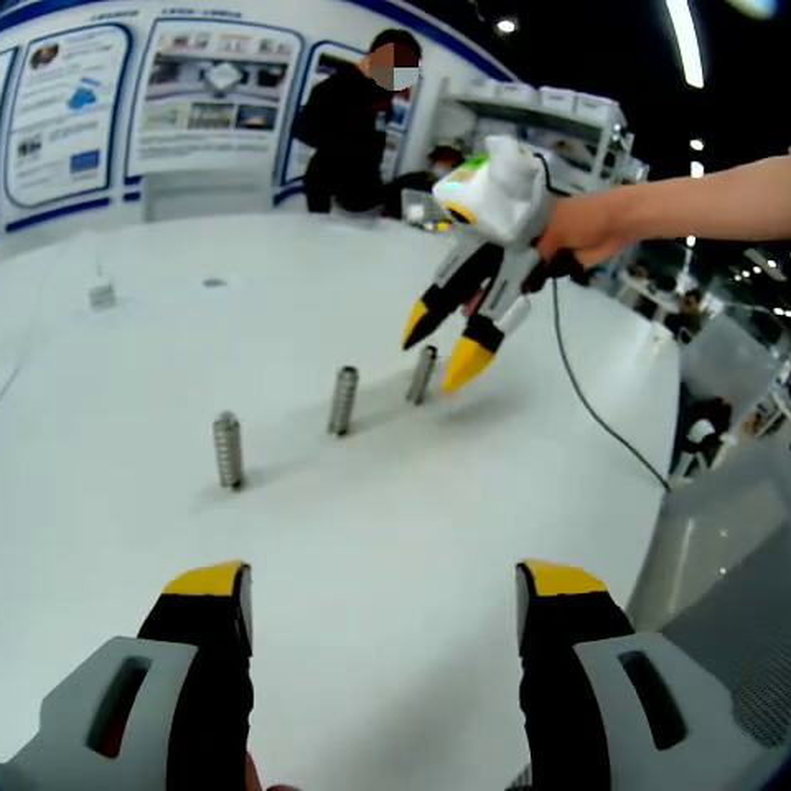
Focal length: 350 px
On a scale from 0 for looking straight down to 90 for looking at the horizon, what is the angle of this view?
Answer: 55 degrees
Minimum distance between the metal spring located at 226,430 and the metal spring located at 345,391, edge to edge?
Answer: 3.1 inches
